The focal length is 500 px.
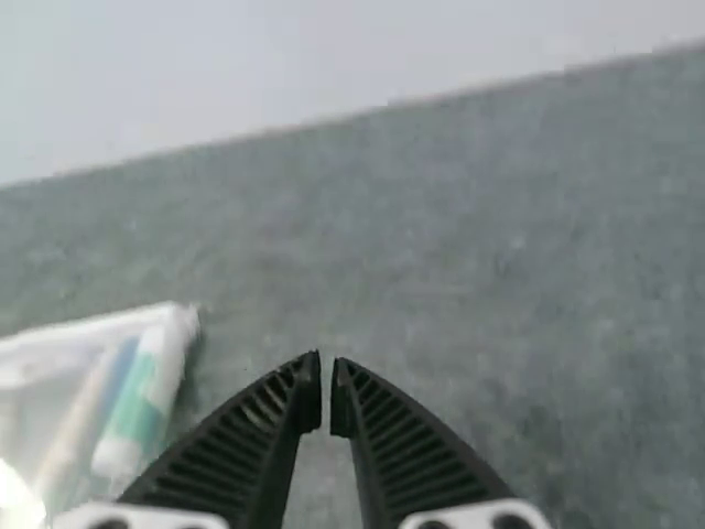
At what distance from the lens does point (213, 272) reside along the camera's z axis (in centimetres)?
31.5

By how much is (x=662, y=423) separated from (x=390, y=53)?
1.049 feet

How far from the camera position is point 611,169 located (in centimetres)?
31.4

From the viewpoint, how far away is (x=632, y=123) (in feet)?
1.112

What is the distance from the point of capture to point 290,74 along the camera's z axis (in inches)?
15.87

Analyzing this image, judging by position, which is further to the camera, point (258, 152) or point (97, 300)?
point (258, 152)

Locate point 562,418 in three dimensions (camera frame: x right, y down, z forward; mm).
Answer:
(87, 66, 216)

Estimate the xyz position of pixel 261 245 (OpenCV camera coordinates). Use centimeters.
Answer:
(-6.6, -1.3, 32.6)

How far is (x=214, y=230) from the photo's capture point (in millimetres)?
343

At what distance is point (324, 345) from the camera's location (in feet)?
0.867

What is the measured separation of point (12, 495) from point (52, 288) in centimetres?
14.6

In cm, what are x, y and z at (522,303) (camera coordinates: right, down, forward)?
(8.3, 2.0, 26.0)

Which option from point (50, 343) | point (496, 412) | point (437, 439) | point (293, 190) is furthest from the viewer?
point (293, 190)

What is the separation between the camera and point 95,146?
42.6 cm

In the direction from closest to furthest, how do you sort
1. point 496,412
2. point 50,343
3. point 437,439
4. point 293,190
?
point 437,439 < point 496,412 < point 50,343 < point 293,190

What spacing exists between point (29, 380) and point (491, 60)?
0.395 metres

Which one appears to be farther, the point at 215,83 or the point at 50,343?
the point at 215,83

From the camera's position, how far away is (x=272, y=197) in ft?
1.172

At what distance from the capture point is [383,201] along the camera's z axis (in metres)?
0.334

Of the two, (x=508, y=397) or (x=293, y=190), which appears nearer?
(x=508, y=397)

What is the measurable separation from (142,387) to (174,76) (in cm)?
26.5

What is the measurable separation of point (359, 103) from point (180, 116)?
0.151m

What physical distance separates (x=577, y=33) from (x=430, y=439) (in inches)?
16.03
